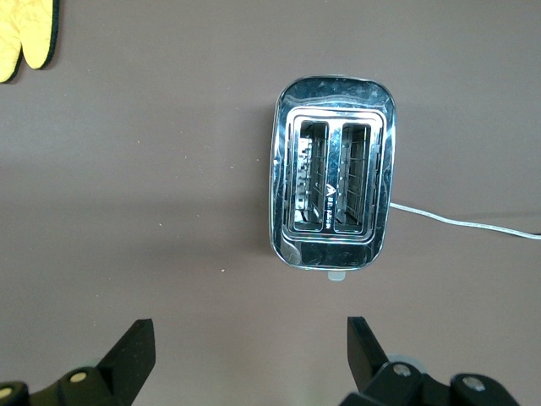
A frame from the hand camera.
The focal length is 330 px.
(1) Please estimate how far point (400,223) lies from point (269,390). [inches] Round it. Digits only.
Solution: 17
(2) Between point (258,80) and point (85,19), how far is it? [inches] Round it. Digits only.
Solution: 12
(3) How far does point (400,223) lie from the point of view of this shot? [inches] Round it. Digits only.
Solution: 24
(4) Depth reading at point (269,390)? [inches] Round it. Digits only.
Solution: 26
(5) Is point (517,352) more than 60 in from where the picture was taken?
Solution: no
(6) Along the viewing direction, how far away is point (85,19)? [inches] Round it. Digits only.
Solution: 22
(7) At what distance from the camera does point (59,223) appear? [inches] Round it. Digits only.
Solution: 24
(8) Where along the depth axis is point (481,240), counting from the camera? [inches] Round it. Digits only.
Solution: 24
